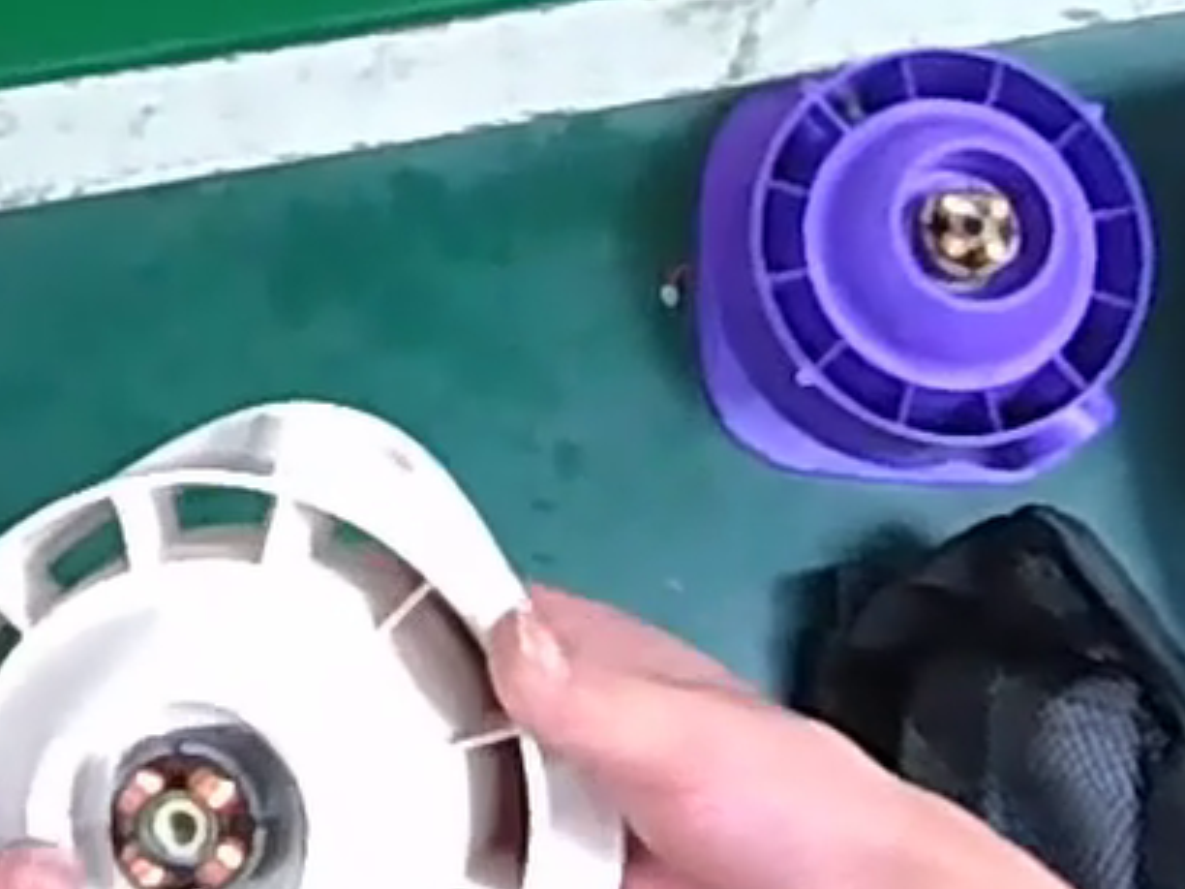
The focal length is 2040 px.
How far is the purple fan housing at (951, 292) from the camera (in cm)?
66.0
